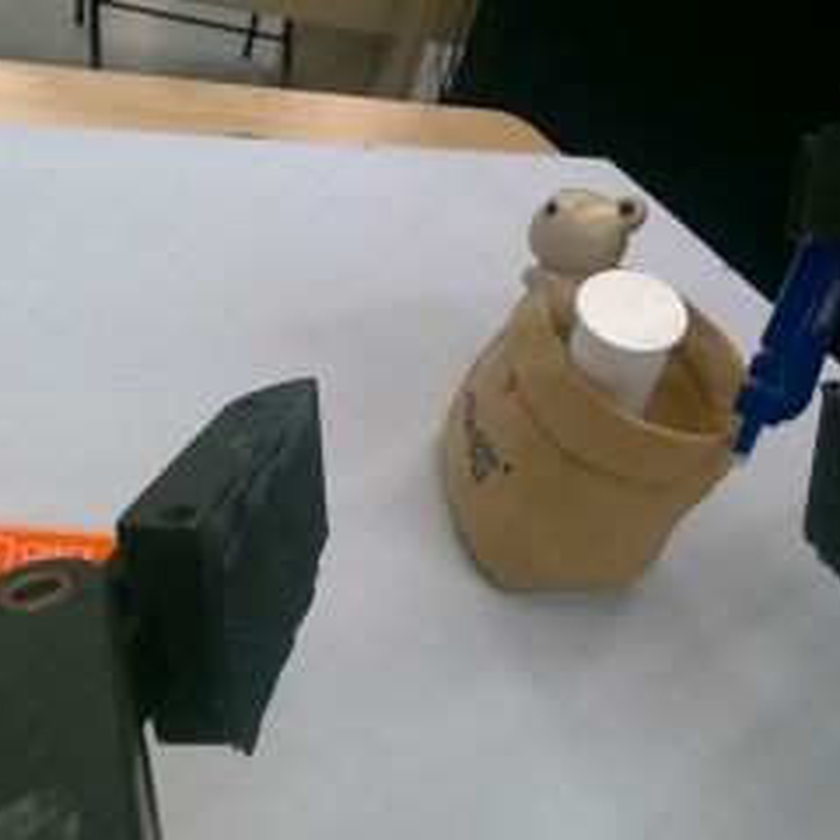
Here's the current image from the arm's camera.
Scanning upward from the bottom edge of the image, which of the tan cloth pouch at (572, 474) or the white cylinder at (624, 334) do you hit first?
the tan cloth pouch
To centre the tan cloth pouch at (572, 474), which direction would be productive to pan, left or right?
right
